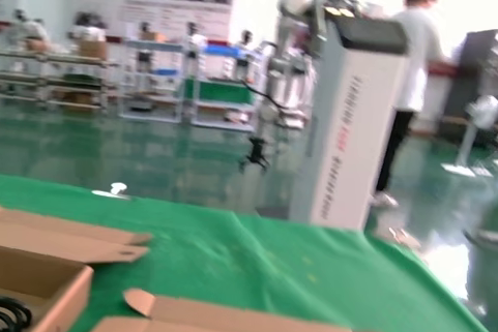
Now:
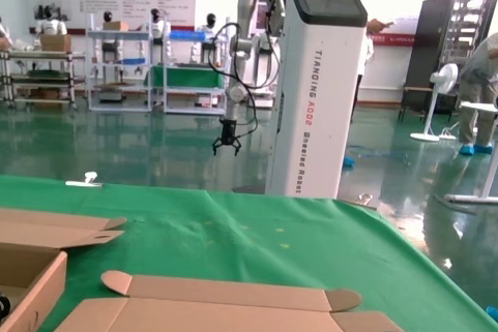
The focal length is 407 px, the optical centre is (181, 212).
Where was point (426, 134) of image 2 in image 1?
[458, 167]
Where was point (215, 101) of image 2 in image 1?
[244, 117]
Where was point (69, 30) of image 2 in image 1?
[106, 37]
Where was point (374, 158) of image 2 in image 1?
[401, 187]
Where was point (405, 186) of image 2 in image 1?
[432, 218]
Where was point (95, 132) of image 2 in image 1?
[122, 139]
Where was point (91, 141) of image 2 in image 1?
[117, 147]
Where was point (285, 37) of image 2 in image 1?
[322, 61]
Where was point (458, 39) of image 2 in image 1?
[497, 71]
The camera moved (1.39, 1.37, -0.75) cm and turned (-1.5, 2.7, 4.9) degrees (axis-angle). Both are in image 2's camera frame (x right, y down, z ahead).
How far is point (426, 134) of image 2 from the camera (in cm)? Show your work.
Same point in image 1: (458, 167)
Lens distortion: small
Without the rotation = (458, 167) rotated by (1.5, -2.7, -4.9) degrees = (427, 136)
Disparity in y = 136 − 134 = 2 px, too small to triangulate
Depth ≈ 424.2 cm
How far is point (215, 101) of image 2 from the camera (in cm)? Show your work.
Same point in image 1: (244, 117)
Lens distortion: small
Without the rotation = (244, 117) rotated by (1.5, -2.7, -4.9) degrees = (216, 102)
Disparity in x = 216 − 215 = 1 px, too small to triangulate
Depth ≈ 493.0 cm
